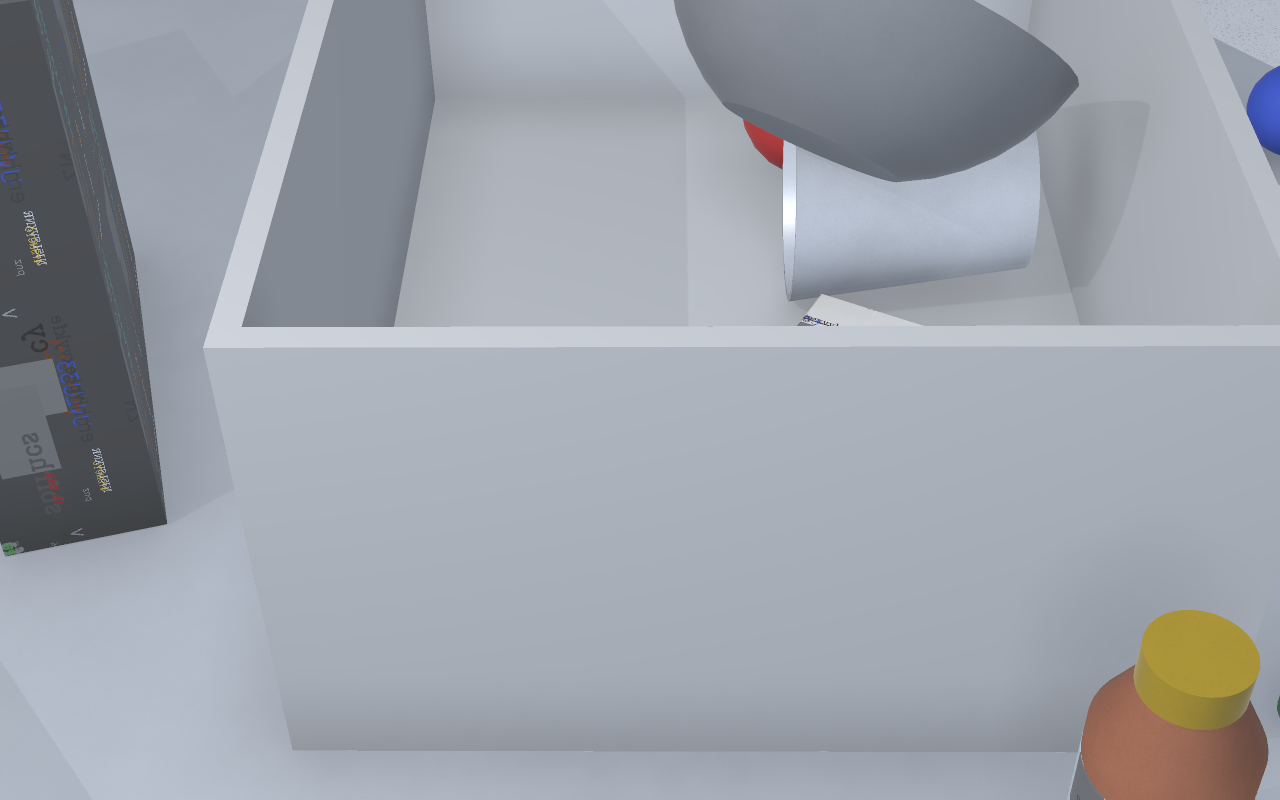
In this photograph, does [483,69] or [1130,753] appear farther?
[483,69]

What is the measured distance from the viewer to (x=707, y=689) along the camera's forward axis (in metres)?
0.565

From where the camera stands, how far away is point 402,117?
773mm

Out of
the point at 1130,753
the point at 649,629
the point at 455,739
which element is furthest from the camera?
the point at 455,739

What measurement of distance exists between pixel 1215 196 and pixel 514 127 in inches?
15.36

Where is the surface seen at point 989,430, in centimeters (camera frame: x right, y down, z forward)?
(9.5, 0.8, 49.2)

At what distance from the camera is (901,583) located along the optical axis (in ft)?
1.747

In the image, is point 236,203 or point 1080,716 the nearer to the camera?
point 1080,716

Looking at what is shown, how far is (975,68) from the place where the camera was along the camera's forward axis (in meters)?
0.583

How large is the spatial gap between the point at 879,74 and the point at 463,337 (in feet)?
0.607

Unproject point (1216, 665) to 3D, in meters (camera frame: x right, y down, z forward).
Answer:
(0.149, 0.069, 0.467)

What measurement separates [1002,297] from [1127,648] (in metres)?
0.239

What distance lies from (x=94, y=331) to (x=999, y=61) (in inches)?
12.24

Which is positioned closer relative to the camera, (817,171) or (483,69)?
(817,171)

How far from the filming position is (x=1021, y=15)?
2.776 feet

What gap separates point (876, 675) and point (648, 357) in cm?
14.6

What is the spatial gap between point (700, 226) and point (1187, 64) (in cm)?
26.1

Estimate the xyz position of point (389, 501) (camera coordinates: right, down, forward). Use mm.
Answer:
(-71, 29, 513)

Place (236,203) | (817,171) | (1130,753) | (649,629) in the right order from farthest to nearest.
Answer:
(236,203) > (817,171) > (649,629) > (1130,753)

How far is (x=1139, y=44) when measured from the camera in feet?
2.128

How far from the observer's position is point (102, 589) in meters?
0.643

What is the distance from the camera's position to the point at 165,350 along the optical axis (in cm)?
74.3

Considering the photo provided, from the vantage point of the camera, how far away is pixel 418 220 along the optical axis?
804 millimetres
